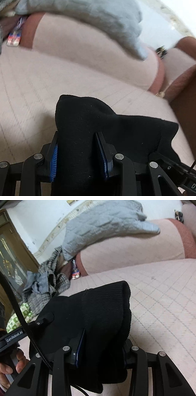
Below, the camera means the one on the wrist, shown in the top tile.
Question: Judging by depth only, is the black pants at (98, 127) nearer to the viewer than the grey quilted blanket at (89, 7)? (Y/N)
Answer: Y.

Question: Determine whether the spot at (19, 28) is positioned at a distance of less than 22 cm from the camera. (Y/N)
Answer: N.

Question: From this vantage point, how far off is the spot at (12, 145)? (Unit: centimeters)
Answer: 13.4 cm.

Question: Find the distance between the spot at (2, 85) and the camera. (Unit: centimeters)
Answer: 20.8 cm.

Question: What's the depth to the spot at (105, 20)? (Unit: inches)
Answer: 16.2 in.

